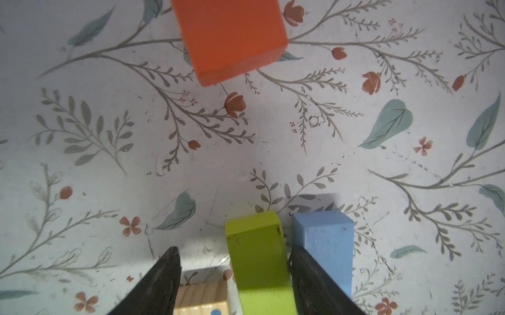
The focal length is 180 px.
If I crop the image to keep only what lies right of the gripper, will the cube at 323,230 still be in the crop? yes
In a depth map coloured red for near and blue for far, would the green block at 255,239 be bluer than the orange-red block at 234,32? yes
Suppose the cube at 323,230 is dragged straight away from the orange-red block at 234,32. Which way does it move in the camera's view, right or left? right
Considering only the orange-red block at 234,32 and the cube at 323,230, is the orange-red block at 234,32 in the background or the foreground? the foreground
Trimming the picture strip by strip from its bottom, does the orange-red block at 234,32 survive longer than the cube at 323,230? yes
